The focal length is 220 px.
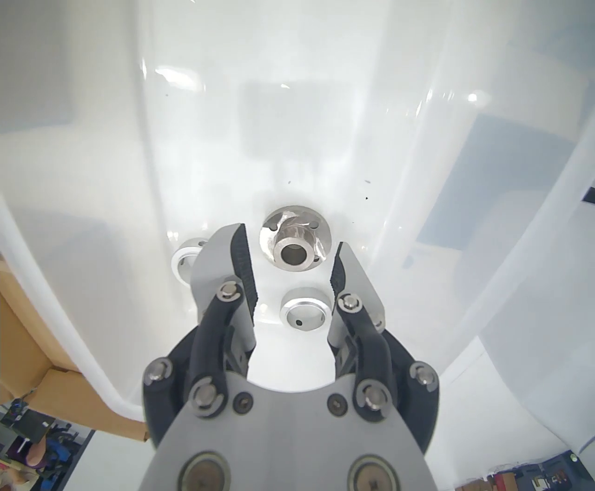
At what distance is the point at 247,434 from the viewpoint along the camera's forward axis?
2.04 inches

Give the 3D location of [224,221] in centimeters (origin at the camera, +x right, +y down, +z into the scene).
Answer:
(-5.2, -2.2, 17.8)

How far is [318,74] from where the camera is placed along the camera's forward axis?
125mm

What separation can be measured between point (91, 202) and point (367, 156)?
220 millimetres

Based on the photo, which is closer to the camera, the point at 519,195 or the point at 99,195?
the point at 519,195

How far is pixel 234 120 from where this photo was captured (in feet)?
0.462

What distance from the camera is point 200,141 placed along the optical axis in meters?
0.149

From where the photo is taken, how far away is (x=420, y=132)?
0.135 meters

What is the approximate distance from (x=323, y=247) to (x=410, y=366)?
0.104 meters

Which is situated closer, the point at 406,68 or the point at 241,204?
the point at 406,68

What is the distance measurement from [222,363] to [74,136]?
0.649 ft

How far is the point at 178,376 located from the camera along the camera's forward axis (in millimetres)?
71

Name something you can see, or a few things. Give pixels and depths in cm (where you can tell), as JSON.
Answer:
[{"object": "hub", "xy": [298, 232], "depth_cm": 15.5}, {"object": "ring", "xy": [306, 313]}]

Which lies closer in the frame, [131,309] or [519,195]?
[519,195]

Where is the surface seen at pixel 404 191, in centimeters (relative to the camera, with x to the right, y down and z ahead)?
(8.1, -4.0, 15.5)

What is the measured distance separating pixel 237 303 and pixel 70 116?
0.183 meters

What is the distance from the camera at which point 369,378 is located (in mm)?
63

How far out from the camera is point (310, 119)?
13.7 centimetres
